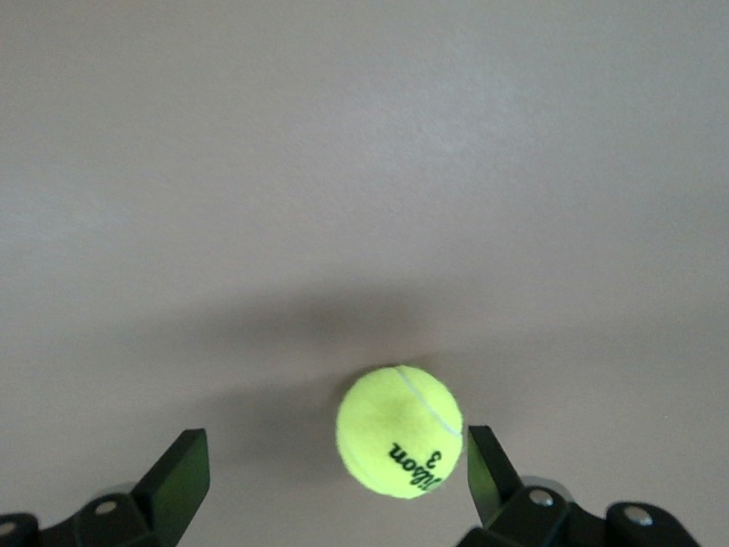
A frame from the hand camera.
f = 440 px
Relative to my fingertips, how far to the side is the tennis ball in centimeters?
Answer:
Right by 2.7 centimeters.
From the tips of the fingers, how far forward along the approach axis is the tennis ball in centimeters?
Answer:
5.3 centimeters.
